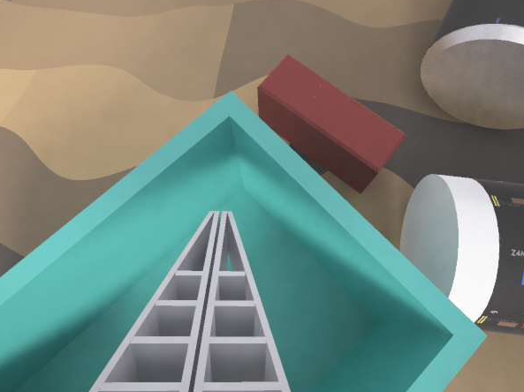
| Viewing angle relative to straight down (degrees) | 16 degrees |
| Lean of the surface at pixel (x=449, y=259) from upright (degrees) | 0 degrees |
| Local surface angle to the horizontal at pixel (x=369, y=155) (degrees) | 1 degree |
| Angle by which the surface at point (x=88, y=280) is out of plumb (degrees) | 0 degrees |
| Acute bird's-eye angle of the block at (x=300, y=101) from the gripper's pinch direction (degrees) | 38 degrees |
